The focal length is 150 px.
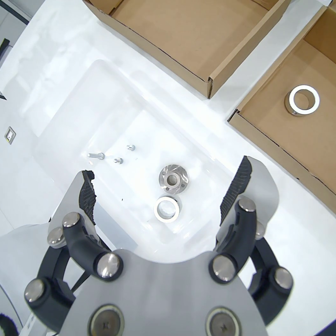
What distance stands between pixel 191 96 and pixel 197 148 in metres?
0.101

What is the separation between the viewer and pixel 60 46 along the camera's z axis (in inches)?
13.16

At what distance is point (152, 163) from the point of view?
307 mm

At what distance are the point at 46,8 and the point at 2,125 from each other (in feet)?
4.663

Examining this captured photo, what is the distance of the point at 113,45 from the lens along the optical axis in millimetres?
306

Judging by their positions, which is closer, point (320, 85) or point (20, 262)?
point (320, 85)

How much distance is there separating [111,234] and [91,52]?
15.89 inches

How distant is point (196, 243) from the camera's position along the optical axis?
0.979 feet

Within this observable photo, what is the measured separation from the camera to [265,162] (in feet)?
0.864

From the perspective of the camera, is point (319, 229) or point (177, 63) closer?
point (177, 63)

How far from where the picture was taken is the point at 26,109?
36.7 cm

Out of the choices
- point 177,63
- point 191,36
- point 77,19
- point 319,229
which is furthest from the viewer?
point 77,19

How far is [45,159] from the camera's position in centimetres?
35.5

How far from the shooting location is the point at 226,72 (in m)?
0.235

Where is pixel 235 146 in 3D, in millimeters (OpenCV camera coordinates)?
(121, -39, 273)

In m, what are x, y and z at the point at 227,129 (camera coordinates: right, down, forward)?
(0.106, -0.072, 0.275)

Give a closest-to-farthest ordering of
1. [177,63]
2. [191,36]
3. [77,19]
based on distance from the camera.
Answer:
[177,63] → [191,36] → [77,19]

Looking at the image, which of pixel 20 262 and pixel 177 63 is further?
pixel 20 262

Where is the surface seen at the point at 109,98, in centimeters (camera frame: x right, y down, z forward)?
(-12.8, -14.9, 31.6)

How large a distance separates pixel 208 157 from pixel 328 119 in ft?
0.727

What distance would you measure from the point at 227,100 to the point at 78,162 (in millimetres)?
337

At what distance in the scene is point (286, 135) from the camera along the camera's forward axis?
10.02 inches

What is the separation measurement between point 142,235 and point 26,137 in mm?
1402
